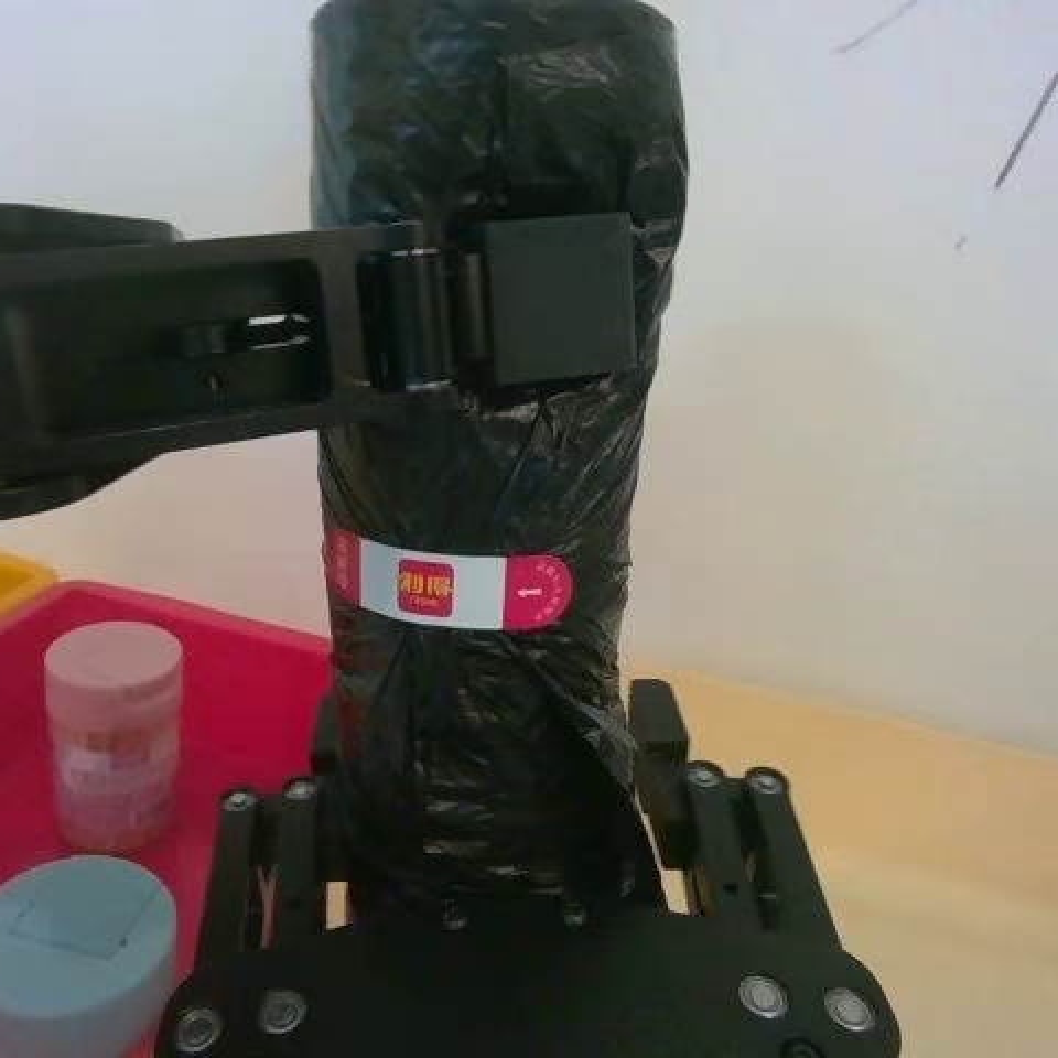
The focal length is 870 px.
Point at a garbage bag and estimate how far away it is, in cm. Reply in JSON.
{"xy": [466, 111], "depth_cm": 8.5}
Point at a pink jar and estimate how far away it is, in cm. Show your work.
Pixel: (117, 671)
Opposite edges: (51, 738), (177, 738)
Size in the image = 177 - 51 = 126 px
Physical size ≈ 4.5 cm
Distance = focal length · physical size / size in the image = 870 · 4.5 / 126 = 31.1 cm
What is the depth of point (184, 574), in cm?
51.2
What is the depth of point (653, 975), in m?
0.104
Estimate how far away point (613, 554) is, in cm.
12.4
